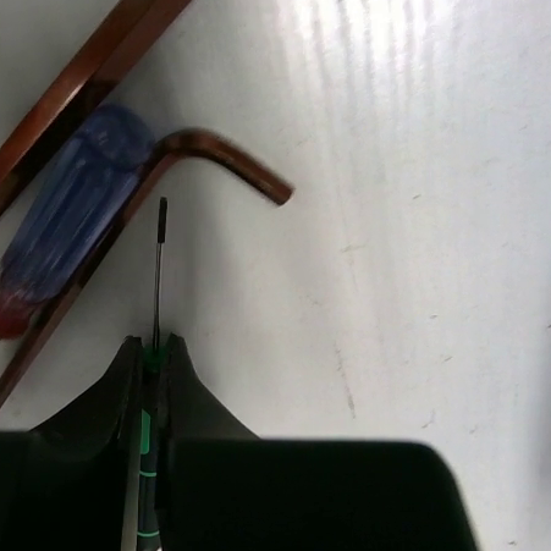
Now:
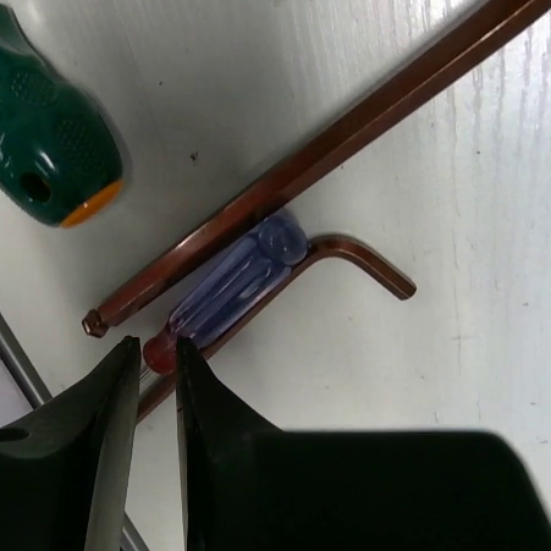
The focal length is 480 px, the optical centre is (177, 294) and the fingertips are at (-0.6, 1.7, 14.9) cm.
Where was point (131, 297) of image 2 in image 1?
out of view
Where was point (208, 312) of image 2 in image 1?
[45, 251]
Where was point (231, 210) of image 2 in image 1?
[46, 105]
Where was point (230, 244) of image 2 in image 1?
[55, 153]
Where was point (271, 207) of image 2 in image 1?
[99, 94]
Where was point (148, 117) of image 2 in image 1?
out of view
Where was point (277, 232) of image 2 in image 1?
[112, 127]
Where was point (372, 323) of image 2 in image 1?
[249, 240]
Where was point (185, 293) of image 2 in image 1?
[13, 231]
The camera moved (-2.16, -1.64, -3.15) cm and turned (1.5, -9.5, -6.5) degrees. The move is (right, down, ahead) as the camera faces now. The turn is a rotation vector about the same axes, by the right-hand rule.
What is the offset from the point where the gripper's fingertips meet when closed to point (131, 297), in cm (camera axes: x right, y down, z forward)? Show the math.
In image 1: out of view, so can't triangulate
Depth by eye ~ 16.6 cm
Right of the camera = (x - centre x) * depth / focal length = (131 - 177) * 16.6 / 480 = -1.6 cm
Down from the camera = (y - centre y) * depth / focal length = (297 - 294) * 16.6 / 480 = 0.1 cm
From the fingertips = (right, down, depth) - fingertips = (-1.6, 0.1, 16.6) - (-0.6, 1.7, 14.9) = (-1.0, -1.6, 1.7) cm
Would closing now pinch that exact spot? no
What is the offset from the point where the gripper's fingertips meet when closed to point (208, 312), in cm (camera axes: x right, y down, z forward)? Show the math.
In image 1: (45, 251)
Lens distortion: small
Without the rotation = (45, 251) rotated by (-1.5, 9.5, 6.5) degrees = (132, 255)
Shift in x = 132 - 208 = -76 px
Pixels from centre = 132 - 177 = -45 px
Depth = (focal length * move right - pixels from centre * move ahead) / shift = (480 * (-2.16) - (-45) * (-3.15)) / (-76) = (-1036.8 - 141.75) / (-76) = -1178.55 / (-76) = 15.5 cm
Right of the camera = (x - centre x) * depth / focal length = (208 - 177) * 15.5 / 480 = 1.0 cm
Down from the camera = (y - centre y) * depth / focal length = (312 - 294) * 15.5 / 480 = 0.6 cm
From the fingertips = (right, down, depth) - fingertips = (1.0, 0.6, 15.5) - (-0.6, 1.7, 14.9) = (1.6, -1.1, 0.6) cm
Would closing now pinch that exact spot? maybe
